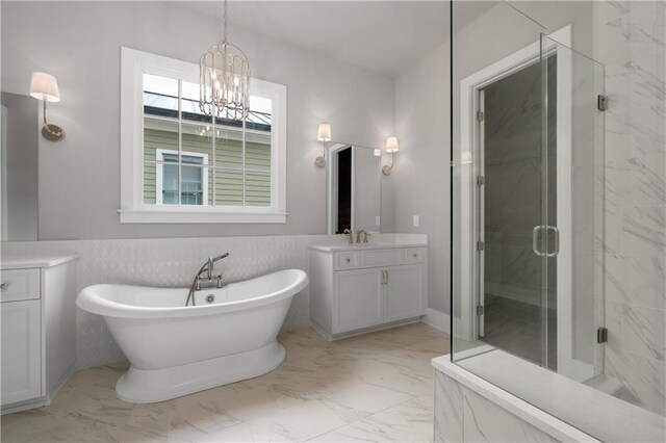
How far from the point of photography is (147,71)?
2482 millimetres

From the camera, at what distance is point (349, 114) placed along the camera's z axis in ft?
11.0

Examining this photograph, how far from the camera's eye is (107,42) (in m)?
2.29

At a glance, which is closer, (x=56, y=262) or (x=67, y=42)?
(x=56, y=262)

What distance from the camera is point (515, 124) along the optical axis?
1.76 meters

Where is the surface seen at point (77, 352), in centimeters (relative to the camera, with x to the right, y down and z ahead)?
(-184, 94, 218)

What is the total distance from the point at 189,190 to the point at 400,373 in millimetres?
2274

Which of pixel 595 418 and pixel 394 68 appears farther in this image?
pixel 394 68

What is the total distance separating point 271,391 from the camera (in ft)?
6.19

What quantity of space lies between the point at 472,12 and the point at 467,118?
1.44 feet

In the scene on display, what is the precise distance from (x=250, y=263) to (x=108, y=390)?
4.27 ft

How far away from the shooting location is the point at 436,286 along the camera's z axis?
3.12 m

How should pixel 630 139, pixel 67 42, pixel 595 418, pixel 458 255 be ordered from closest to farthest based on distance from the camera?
pixel 595 418 → pixel 458 255 → pixel 630 139 → pixel 67 42

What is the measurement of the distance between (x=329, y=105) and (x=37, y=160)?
245 cm

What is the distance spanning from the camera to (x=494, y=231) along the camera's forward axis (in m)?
1.57

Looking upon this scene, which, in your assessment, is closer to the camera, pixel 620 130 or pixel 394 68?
pixel 620 130

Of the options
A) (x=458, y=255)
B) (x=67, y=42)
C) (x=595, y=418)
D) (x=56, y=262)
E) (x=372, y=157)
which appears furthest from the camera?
(x=372, y=157)

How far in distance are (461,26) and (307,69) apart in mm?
2169

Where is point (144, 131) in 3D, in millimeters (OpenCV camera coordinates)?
(-1558, -743, 2488)

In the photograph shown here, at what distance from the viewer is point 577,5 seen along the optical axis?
1.83 meters

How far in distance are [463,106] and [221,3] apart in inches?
92.0

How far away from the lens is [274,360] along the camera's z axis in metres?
2.23

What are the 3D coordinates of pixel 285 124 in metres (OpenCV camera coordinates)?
(-0.47, -0.96, 2.97)
